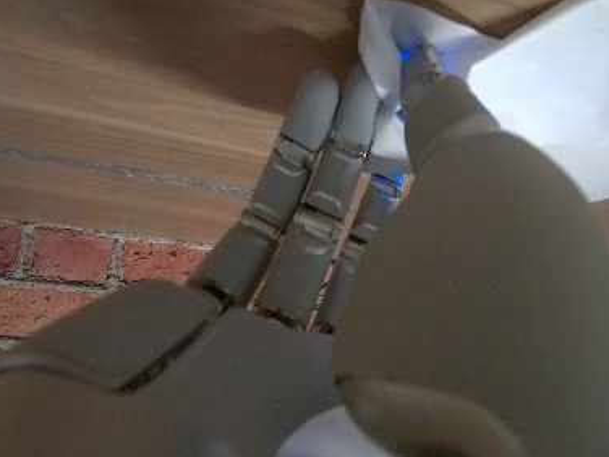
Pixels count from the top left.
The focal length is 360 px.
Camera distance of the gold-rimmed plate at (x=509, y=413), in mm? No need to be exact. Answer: Not in this picture.
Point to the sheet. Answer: (x=601, y=64)
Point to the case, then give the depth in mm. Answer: No case in this image.
